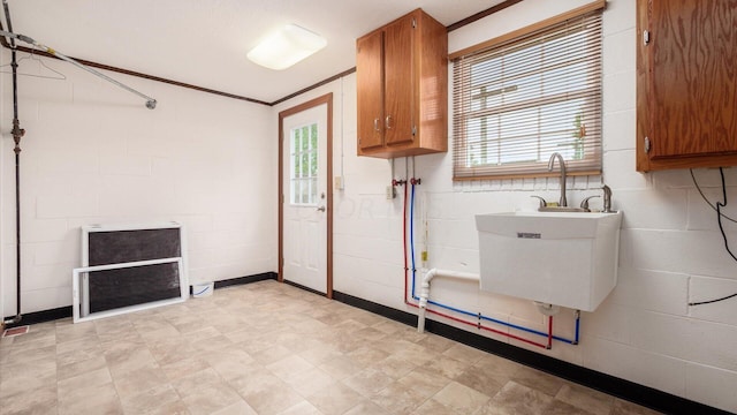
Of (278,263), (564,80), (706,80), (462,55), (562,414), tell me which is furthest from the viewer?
(278,263)

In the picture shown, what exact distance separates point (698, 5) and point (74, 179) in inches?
175

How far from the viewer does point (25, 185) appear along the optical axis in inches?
112

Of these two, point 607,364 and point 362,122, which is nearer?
point 607,364

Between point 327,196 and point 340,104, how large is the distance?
0.98 m

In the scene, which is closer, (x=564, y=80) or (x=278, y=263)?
(x=564, y=80)

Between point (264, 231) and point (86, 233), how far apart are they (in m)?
1.83

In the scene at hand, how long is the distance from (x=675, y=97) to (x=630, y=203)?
566 mm

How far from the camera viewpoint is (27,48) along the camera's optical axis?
2.82 meters

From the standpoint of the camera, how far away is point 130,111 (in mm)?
3379

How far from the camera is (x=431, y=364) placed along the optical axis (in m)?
2.16

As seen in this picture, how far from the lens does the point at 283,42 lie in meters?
2.61

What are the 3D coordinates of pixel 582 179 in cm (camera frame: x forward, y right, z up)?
(191, 122, 16)

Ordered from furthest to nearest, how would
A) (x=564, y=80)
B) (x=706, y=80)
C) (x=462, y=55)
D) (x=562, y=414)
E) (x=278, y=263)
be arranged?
(x=278, y=263) > (x=462, y=55) > (x=564, y=80) > (x=562, y=414) > (x=706, y=80)

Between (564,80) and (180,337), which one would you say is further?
(180,337)

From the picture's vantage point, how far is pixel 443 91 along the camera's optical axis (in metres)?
2.49

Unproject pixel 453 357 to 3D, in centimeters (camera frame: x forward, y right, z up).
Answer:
(226, 57, -101)

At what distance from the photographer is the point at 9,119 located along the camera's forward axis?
2.76 meters

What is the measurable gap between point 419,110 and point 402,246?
1.17 meters

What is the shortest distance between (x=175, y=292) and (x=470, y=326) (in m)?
2.95

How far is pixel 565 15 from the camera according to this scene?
1956 mm

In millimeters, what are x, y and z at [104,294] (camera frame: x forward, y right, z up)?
(3098, -2445, -804)

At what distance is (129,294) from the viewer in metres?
3.21
